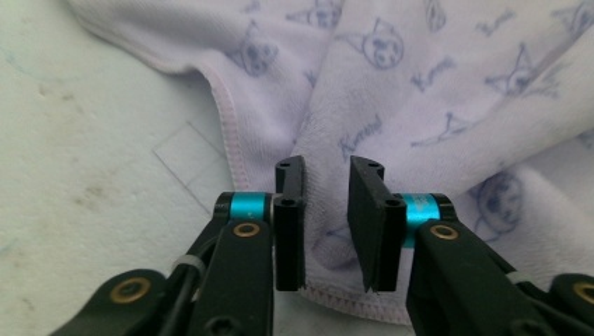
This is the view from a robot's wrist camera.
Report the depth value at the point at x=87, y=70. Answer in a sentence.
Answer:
The range from the camera to the point at x=87, y=70 is 5.9 in.
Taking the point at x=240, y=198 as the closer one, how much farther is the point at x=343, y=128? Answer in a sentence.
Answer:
The offset in depth of the point at x=343, y=128 relative to the point at x=240, y=198 is 1.5 in.
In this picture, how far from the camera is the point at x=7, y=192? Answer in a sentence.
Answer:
From the viewpoint of this photo, the point at x=7, y=192 is 4.8 in away.
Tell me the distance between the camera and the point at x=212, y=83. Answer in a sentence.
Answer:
The estimated depth of the point at x=212, y=83 from the camera is 4.7 in.
